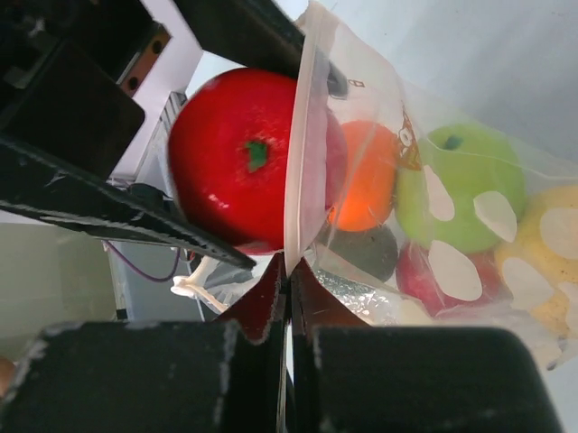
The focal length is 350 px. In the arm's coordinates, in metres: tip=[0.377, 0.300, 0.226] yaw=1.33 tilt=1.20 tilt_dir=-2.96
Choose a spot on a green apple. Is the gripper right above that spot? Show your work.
Green apple: pixel (461, 185)
Going straight down, the gripper lands at: (290, 259)
Offset right in the picture: about -0.004 m
Offset up in the picture: about 0.064 m
Picture right, in the arm's axes = (cos(yaw), sin(yaw)) = (cos(1.33), sin(1.33)) = (0.238, 0.971)
Picture up, in the arm's axes = (-sin(yaw), cos(yaw)) = (-0.971, 0.238)
Move = offset right * picture right + offset up * picture up = -0.004 * (0.238, 0.971) + 0.064 * (-0.971, 0.238) = (-0.063, 0.011) m
New position = tip + move = (0.377, 0.300) + (-0.063, 0.011) = (0.314, 0.311) m
Length of the move = sqrt((-0.063)^2 + 0.011^2) = 0.064 m
Lined up (within 0.02 m)? 0.064 >= 0.02, so no
